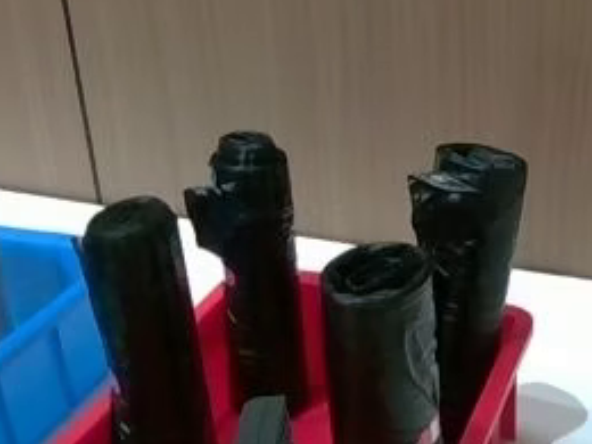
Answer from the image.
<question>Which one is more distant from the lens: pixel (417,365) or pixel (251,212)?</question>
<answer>Pixel (251,212), I'd say.</answer>
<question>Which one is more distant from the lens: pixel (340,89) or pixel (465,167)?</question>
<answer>Pixel (340,89), I'd say.</answer>
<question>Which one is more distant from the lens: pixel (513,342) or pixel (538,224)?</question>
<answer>Pixel (538,224), I'd say.</answer>
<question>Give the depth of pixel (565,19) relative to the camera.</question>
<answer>About 55.5 cm from the camera.</answer>
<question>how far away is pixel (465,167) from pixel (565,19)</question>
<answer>I'd say 19.8 cm.</answer>
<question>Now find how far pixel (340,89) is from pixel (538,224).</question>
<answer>Approximately 17.4 cm.</answer>
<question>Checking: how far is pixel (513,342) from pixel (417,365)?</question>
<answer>I'd say 12.6 cm.</answer>
